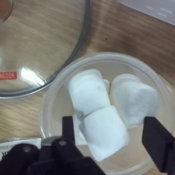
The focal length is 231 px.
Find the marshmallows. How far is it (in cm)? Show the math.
Position in the image: (105, 131)
Endpoints: (93, 112), (115, 152)
Size in pixels = √((115 - 93)² + (152 - 112)²) = 46 px
True size ≈ 3.0 cm
Depth = focal length · true size / size in pixels = 231 · 3.0 / 46 = 15.1 cm
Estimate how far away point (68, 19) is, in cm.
22.1
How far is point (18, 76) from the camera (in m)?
0.232
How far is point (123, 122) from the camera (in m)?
0.162
